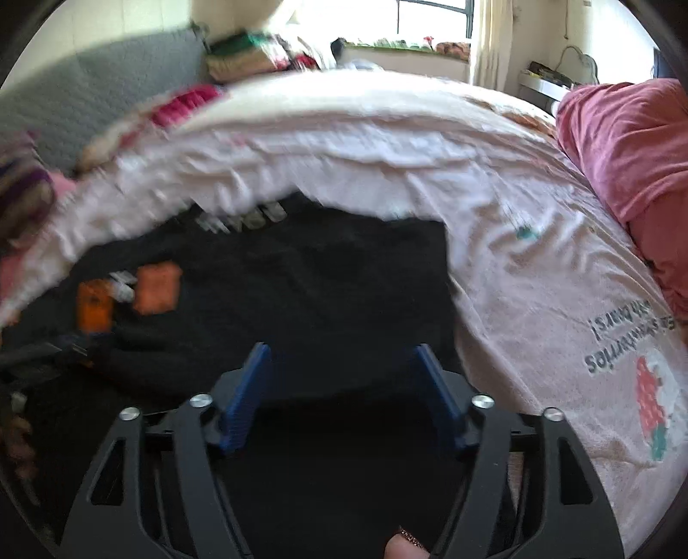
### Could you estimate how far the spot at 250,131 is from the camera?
456 millimetres

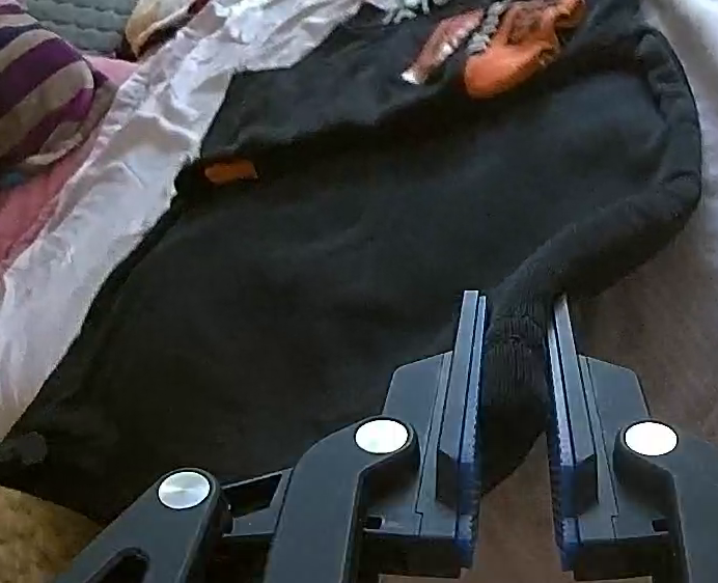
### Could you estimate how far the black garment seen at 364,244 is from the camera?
313 millimetres

